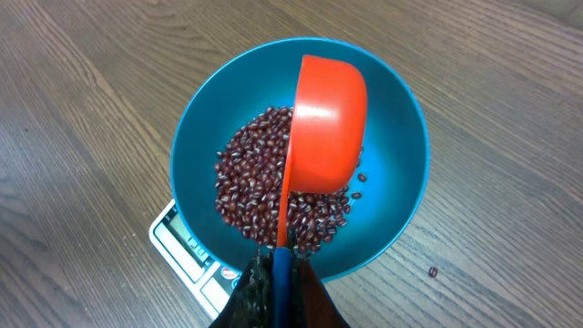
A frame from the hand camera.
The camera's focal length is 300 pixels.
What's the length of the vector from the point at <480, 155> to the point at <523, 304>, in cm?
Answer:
12.3 cm or so.
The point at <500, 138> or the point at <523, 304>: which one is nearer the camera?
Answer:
The point at <523, 304>, it seems.
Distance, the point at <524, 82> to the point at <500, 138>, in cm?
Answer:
Estimated: 6.5 cm.
